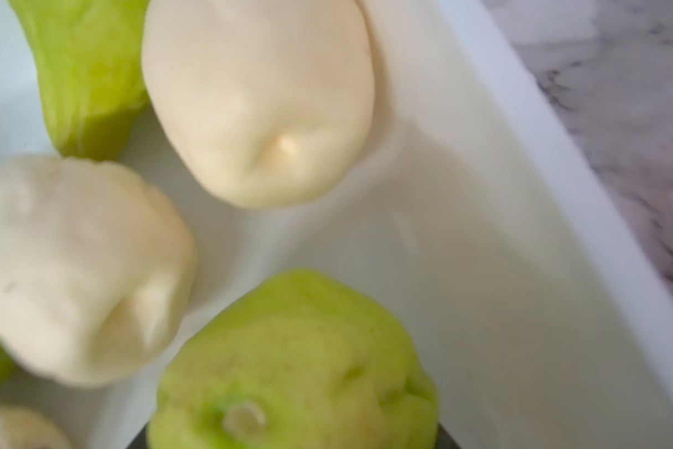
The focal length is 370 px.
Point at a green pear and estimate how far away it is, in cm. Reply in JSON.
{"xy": [294, 407], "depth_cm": 6.6}
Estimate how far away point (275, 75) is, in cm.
8.8
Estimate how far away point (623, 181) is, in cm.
12.4
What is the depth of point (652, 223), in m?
0.119
